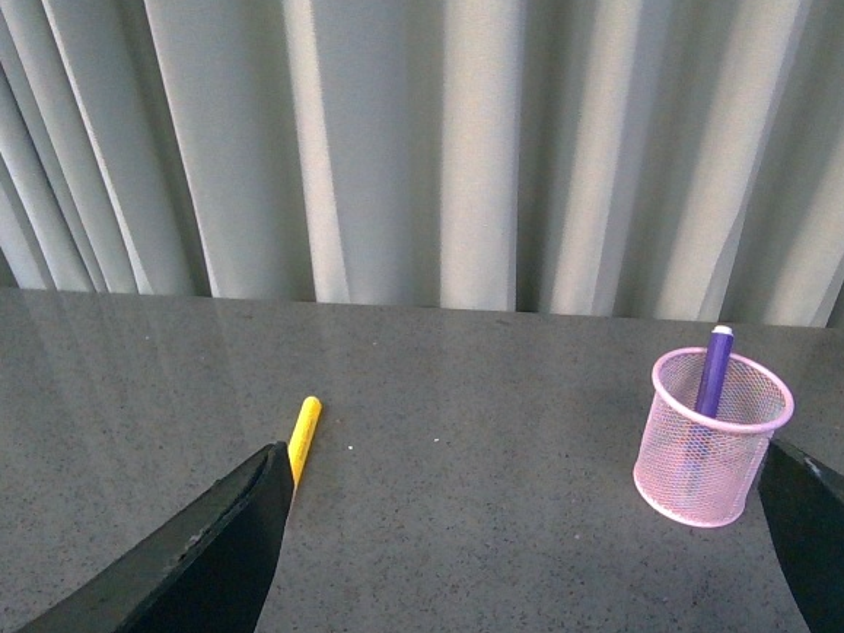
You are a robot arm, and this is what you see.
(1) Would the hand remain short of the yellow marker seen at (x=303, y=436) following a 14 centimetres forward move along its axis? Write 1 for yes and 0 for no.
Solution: 1
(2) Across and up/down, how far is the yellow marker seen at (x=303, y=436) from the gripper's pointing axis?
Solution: 13.6 centimetres to the left, 22.3 centimetres down
